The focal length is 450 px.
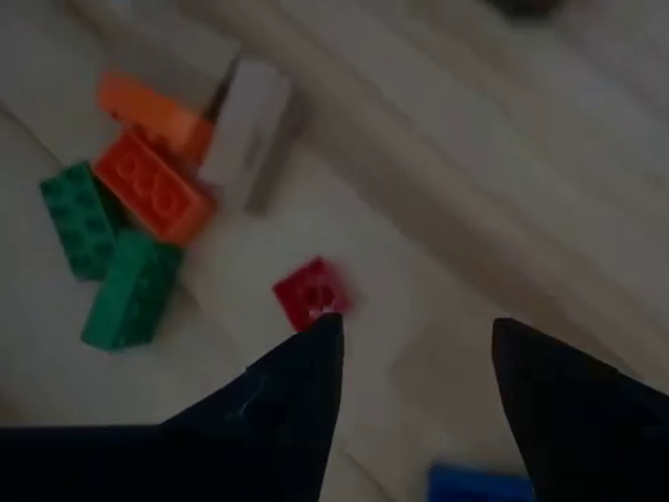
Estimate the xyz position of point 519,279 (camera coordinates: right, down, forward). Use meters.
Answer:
(0.102, 0.016, 0.241)

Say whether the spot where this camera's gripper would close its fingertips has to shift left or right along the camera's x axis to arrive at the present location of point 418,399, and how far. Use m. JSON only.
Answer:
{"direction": "right", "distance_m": 0.025}

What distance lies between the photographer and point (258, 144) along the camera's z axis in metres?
0.257

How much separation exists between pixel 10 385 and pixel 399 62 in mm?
310

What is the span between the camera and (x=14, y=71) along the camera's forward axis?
32.0 centimetres

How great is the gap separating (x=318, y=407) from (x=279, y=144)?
0.205 meters

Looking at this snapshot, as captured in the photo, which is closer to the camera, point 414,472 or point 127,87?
point 414,472

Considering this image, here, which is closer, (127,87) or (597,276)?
(597,276)

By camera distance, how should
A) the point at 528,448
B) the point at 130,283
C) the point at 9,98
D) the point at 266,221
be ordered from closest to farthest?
the point at 528,448
the point at 130,283
the point at 266,221
the point at 9,98

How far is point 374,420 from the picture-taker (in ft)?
0.823

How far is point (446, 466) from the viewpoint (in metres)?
0.240

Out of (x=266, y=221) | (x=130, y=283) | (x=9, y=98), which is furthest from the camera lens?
(x=9, y=98)

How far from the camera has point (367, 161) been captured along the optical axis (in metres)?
0.265

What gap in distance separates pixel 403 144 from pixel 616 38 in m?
0.135

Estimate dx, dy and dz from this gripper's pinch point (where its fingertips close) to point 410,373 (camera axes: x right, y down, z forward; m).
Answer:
(0.021, 0.049, 0.142)

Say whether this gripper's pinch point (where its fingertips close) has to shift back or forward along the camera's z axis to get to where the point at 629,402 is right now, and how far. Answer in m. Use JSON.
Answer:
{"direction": "back", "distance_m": 0.048}

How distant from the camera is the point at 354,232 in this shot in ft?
0.862

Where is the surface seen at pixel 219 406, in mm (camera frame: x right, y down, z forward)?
(-16, 21, 64)

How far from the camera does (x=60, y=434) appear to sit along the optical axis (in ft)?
0.122

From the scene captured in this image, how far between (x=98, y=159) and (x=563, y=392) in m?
0.278

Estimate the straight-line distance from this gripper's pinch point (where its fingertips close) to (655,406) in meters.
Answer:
0.054

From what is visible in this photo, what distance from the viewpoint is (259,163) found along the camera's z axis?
25.3cm

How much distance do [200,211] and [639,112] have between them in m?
0.253

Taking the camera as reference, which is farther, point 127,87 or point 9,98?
point 9,98

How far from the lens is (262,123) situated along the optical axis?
0.839 ft

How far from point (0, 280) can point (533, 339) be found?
13.14 inches

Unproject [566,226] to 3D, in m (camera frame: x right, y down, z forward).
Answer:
(0.128, -0.014, 0.238)
